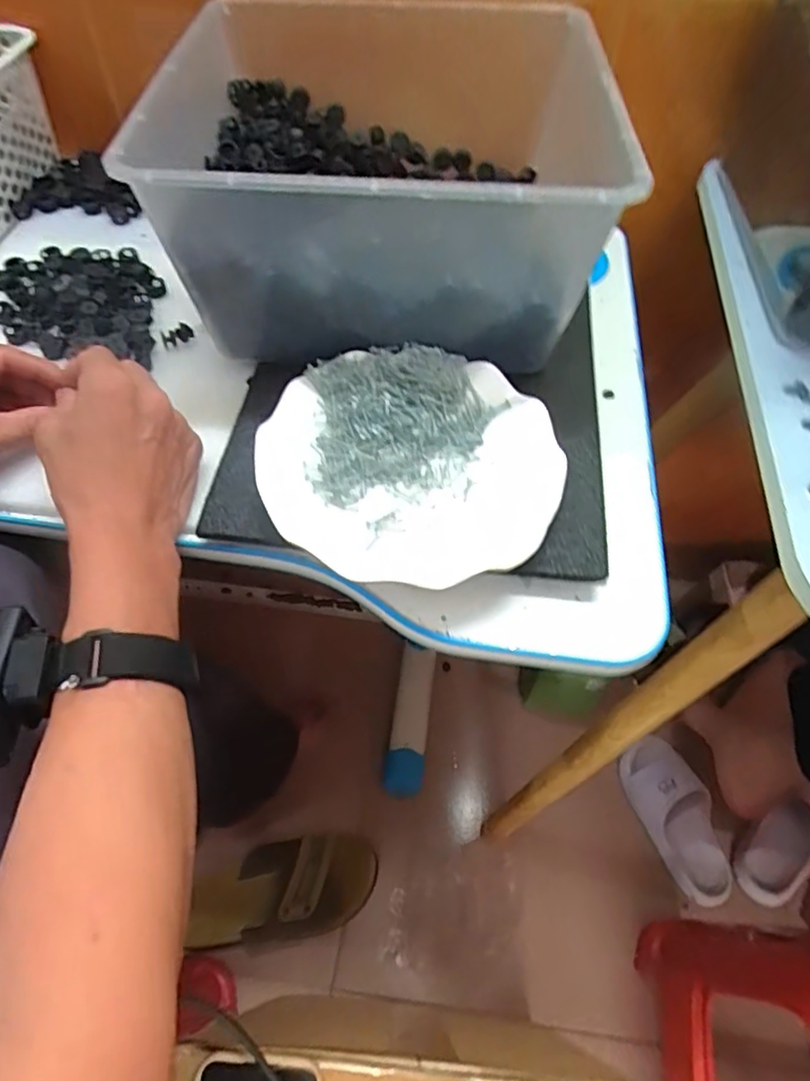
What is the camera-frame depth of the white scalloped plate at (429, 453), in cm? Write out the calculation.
Edges: (254, 467), (568, 467)
Actual size parallel to the image plane ≈ 19.5 cm
Size in the image = 568 - 254 = 314 px
Focal length ≈ 620 px
Distance = focal length * actual size / size in the image = 620 * 19.5 / 314 = 38.5 cm
